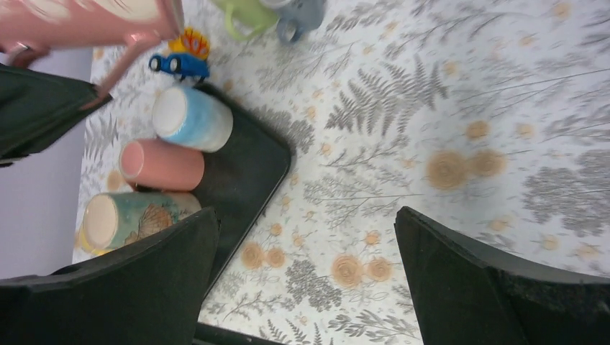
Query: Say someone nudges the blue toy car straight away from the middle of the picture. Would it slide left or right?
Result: left
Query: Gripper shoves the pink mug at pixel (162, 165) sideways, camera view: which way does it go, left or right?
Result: left
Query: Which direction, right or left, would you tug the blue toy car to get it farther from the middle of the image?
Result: left
